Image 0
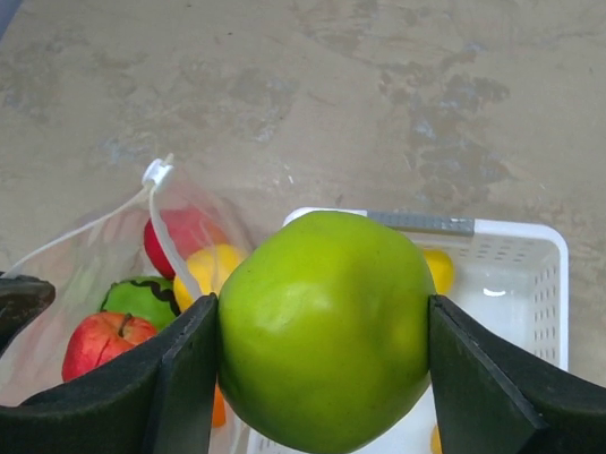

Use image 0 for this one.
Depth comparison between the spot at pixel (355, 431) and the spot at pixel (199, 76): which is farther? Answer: the spot at pixel (199, 76)
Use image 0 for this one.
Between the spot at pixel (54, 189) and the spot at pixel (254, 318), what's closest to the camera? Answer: the spot at pixel (254, 318)
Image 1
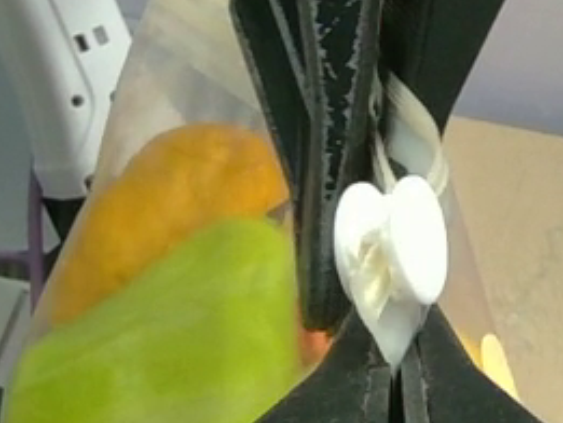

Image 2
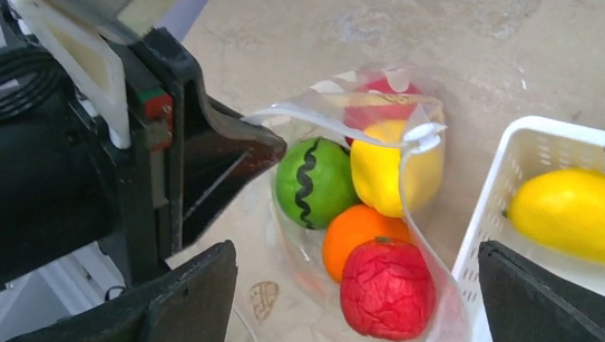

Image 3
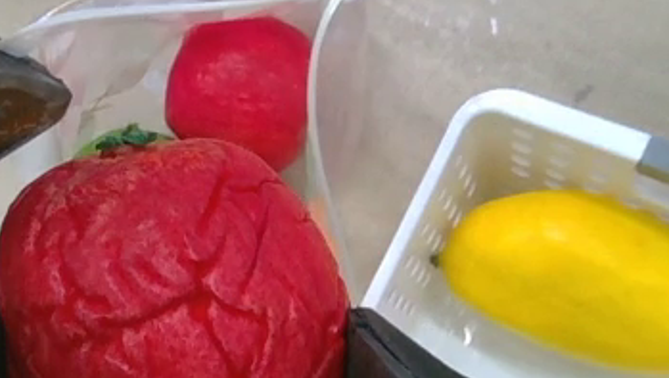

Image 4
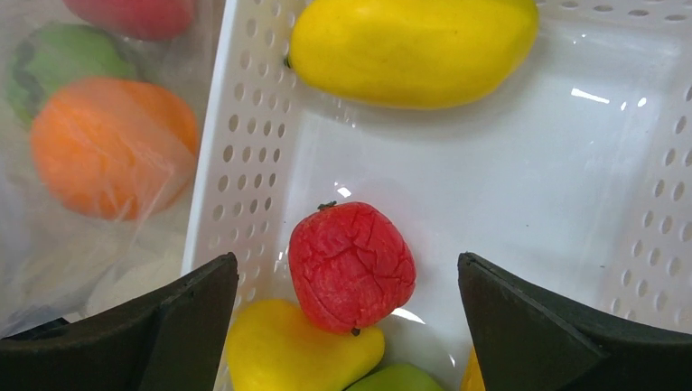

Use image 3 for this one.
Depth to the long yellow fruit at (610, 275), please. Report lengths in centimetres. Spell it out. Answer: thirty-three centimetres
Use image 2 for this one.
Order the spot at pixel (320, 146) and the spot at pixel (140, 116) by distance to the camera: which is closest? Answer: the spot at pixel (140, 116)
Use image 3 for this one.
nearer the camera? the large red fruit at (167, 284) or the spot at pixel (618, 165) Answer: the large red fruit at (167, 284)
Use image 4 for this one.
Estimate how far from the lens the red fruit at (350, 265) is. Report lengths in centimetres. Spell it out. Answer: eighteen centimetres
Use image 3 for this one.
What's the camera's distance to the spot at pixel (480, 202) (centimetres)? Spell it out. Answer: thirty-eight centimetres
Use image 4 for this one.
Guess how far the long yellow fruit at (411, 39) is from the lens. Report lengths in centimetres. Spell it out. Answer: seventeen centimetres
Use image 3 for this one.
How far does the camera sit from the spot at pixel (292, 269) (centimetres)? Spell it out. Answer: thirteen centimetres
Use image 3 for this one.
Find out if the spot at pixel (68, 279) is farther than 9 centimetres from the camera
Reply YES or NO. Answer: YES
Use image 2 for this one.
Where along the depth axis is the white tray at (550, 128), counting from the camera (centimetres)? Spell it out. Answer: thirty-one centimetres
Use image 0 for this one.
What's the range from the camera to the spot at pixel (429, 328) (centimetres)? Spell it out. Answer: fourteen centimetres
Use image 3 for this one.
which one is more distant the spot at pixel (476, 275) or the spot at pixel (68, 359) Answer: the spot at pixel (476, 275)
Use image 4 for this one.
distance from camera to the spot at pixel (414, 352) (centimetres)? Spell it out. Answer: twenty-four centimetres
